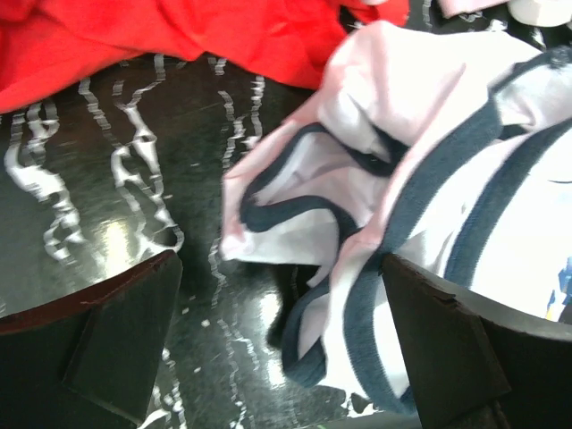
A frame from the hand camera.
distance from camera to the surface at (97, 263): 0.205 meters
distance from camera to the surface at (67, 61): 0.185 meters
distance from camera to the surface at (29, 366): 0.061 meters
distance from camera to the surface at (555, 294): 0.182 meters
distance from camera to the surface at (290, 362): 0.215 meters
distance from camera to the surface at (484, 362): 0.077 meters
